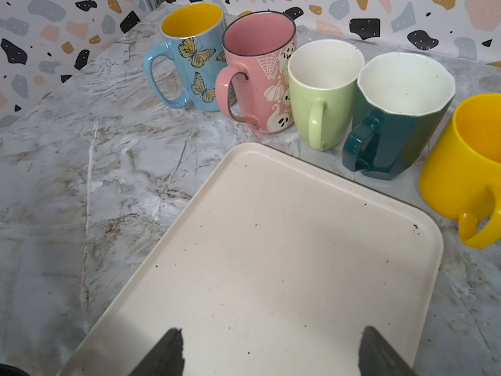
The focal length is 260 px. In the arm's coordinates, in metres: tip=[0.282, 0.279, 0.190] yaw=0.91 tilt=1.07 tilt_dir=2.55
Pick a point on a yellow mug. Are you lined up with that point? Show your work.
Yellow mug: at (487, 162)
Where the gripper would land if lowered vertically: (295, 366)
Offset right in the picture: about 0.165 m
Offset up in the picture: about 0.122 m
Picture right, in the arm's axes = (cos(yaw), sin(yaw)) = (cos(0.91), sin(0.91)) = (0.614, 0.790)
Picture up, in the arm's axes = (-sin(yaw), cos(yaw)) = (-0.790, 0.614)
Move = offset right * picture right + offset up * picture up = 0.165 * (0.614, 0.790) + 0.122 * (-0.790, 0.614) = (0.005, 0.205) m
Target = tip + move = (0.282, 0.279) + (0.005, 0.205) = (0.287, 0.484) m
Length of the move = sqrt(0.005^2 + 0.205^2) = 0.205 m
Lined up (within 0.02 m)? 0.205 >= 0.02, so no
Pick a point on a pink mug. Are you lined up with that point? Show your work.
Pink mug: at (259, 80)
Where the gripper would land if lowered vertically: (295, 366)
Offset right in the picture: about -0.020 m
Offset up in the picture: about 0.259 m
Picture right, in the arm's axes = (cos(yaw), sin(yaw)) = (cos(0.91), sin(0.91)) = (0.614, 0.790)
Picture up, in the arm's axes = (-sin(yaw), cos(yaw)) = (-0.790, 0.614)
Move = offset right * picture right + offset up * picture up = -0.020 * (0.614, 0.790) + 0.259 * (-0.790, 0.614) = (-0.217, 0.143) m
Target = tip + move = (0.282, 0.279) + (-0.217, 0.143) = (0.065, 0.422) m
Length of the move = sqrt((-0.217)^2 + 0.143^2) = 0.260 m
Lined up (within 0.02 m)? 0.260 >= 0.02, so no
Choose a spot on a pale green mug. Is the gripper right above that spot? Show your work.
Pale green mug: at (322, 92)
Where the gripper would land if lowered vertically: (295, 366)
Offset right in the picture: about 0.047 m
Offset up in the picture: about 0.216 m
Picture right, in the arm's axes = (cos(yaw), sin(yaw)) = (cos(0.91), sin(0.91)) = (0.614, 0.790)
Picture up, in the arm's axes = (-sin(yaw), cos(yaw)) = (-0.790, 0.614)
Move = offset right * picture right + offset up * picture up = 0.047 * (0.614, 0.790) + 0.216 * (-0.790, 0.614) = (-0.142, 0.170) m
Target = tip + move = (0.282, 0.279) + (-0.142, 0.170) = (0.140, 0.449) m
Length of the move = sqrt((-0.142)^2 + 0.170^2) = 0.222 m
Lined up (within 0.02 m)? 0.222 >= 0.02, so no
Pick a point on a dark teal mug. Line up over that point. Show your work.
Dark teal mug: at (397, 121)
Where the gripper would land if lowered vertically: (295, 366)
Offset right in the picture: about 0.106 m
Offset up in the picture: about 0.165 m
Picture right, in the arm's axes = (cos(yaw), sin(yaw)) = (cos(0.91), sin(0.91)) = (0.614, 0.790)
Picture up, in the arm's axes = (-sin(yaw), cos(yaw)) = (-0.790, 0.614)
Move = offset right * picture right + offset up * picture up = 0.106 * (0.614, 0.790) + 0.165 * (-0.790, 0.614) = (-0.065, 0.185) m
Target = tip + move = (0.282, 0.279) + (-0.065, 0.185) = (0.217, 0.464) m
Length of the move = sqrt((-0.065)^2 + 0.185^2) = 0.196 m
Lined up before moving (within 0.02 m)? 0.196 >= 0.02, so no
